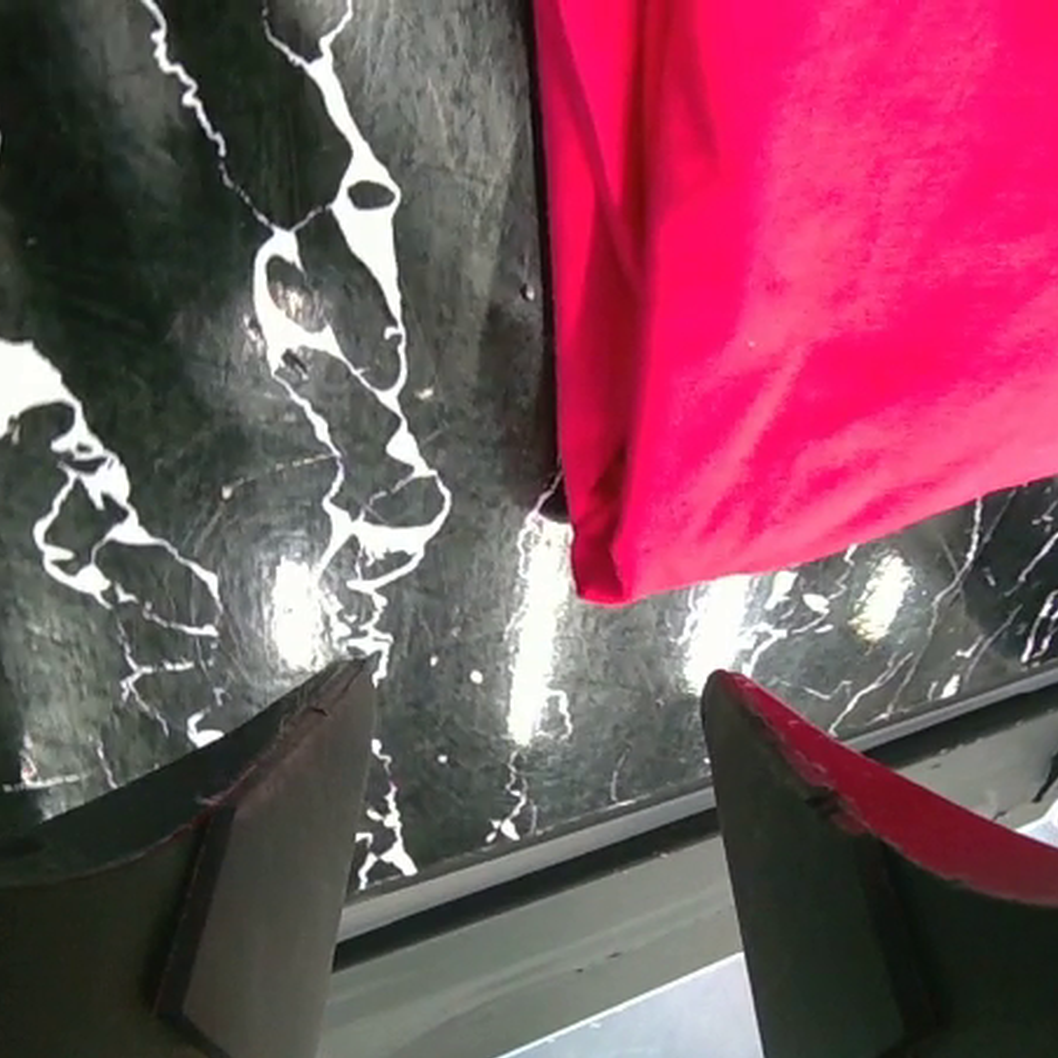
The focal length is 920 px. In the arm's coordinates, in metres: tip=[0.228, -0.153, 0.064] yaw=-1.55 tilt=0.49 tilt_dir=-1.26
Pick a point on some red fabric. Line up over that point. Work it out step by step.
Red fabric: pixel (909, 258)
Spot straight below the gripper: (422, 506)
Offset right in the picture ≈ 0.087 m
Offset up in the picture ≈ 0.047 m
Picture right, in the arm's axes = (cos(yaw), sin(yaw)) = (cos(-1.55), sin(-1.55)) = (0.021, -1.000)
Picture up, in the arm's axes = (-sin(yaw), cos(yaw)) = (1.000, 0.021)
Move = offset right × picture right + offset up × picture up = 0.087 × (0.021, -1.000) + 0.047 × (1.000, 0.021) = (0.049, -0.086) m
Goal = tip + move = (0.228, -0.153) + (0.049, -0.086) = (0.277, -0.239) m
Distance to move = √(0.049² + (-0.086)²) = 0.099 m
Lined up before the move (within 0.02 m)? 0.099 ≥ 0.02, so no
